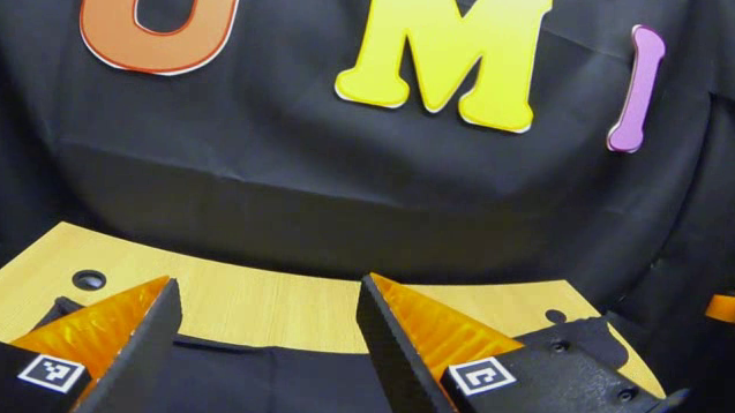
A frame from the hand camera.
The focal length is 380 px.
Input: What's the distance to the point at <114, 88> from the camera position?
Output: Roughly 47.1 cm from the viewpoint.
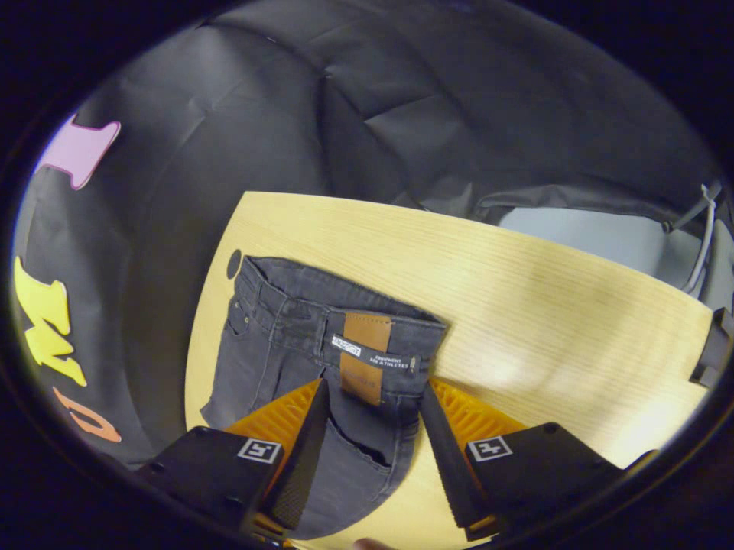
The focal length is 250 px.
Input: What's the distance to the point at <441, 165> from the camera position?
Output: Roughly 71.2 cm from the viewpoint.
